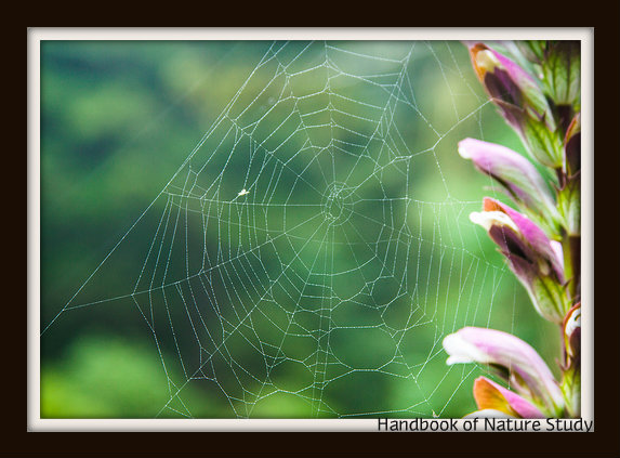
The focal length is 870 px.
Prompt: How far is the flower cluster at (x=531, y=223) away from the pink flower at (x=528, y=256) in inches?
Response: 0.5 inches.

Prompt: How far is the spot at (x=574, y=185) away from the spot at (x=122, y=209)?
a. 3.9 inches b. 7.0 inches
Response: b

Prompt: How far is the spot at (x=109, y=82) away from the spot at (x=229, y=52)?
a. 1.1 inches b. 1.9 inches c. 3.3 inches
Response: b

